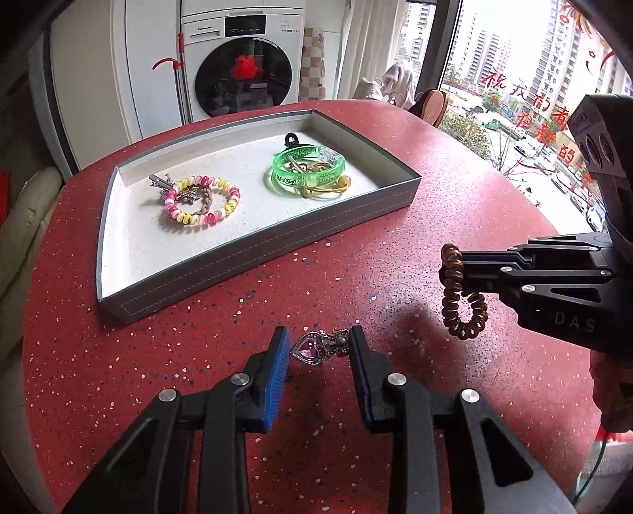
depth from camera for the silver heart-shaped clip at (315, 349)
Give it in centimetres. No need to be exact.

About 12 centimetres from the camera.

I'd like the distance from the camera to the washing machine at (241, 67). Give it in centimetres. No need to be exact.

Somewhere near 82 centimetres.

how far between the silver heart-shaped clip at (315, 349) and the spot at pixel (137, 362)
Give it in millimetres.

I'd say 125 millimetres.

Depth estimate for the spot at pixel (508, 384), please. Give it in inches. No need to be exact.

Close to 5 inches.

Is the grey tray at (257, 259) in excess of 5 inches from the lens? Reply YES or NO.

YES

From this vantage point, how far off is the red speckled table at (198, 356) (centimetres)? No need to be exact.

Estimated at 14 centimetres.

